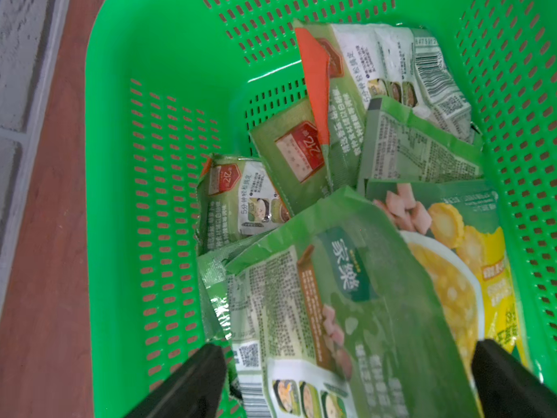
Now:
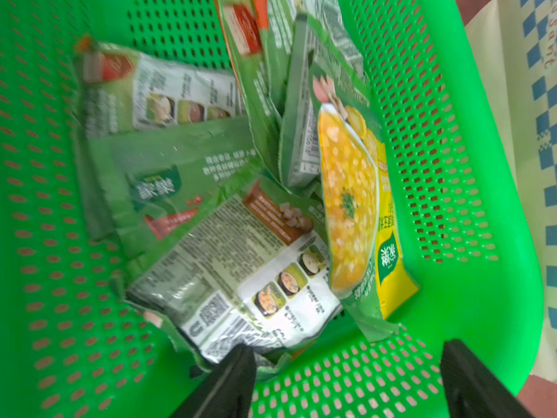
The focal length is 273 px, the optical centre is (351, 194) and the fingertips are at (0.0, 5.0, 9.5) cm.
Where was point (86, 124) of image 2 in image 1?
[208, 234]
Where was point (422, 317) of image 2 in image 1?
out of view
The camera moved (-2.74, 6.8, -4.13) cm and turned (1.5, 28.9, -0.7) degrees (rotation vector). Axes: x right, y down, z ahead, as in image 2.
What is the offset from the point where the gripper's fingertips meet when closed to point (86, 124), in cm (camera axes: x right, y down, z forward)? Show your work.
In image 1: (208, 234)
Lens distortion: small
Corrected for the turn = (208, 234) rotated by (-1.5, -28.9, 0.7) degrees = (-65, 264)
Disparity in x = -65 - 86 = -151 px
Pixels from centre = -65 - 351 = -416 px
Depth = (focal length * move right - pixels from centre * move ahead) / disparity = (273 * (-2.74) - (-416) * (-4.13)) / (-151) = (-748.02 - 1718.08) / (-151) = -2466.1 / (-151) = 16.3 cm
Right of the camera: about -15.9 cm
Down from the camera: about -4.0 cm
From the fingertips = (right, down, depth) - fingertips = (-15.9, -4.0, 16.3) - (0.0, 5.0, 9.5) = (-15.9, -9.0, 6.8) cm
Between the fingers? no
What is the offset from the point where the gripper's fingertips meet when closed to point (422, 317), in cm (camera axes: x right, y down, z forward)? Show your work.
In image 1: out of view, so can't triangulate
Estimated depth: about 21.8 cm
Right of the camera: about 5.7 cm
Down from the camera: about 9.2 cm
From the fingertips = (right, down, depth) - fingertips = (5.7, 9.2, 21.8) - (0.0, 5.0, 9.5) = (5.7, 4.2, 12.3) cm
Between the fingers? no
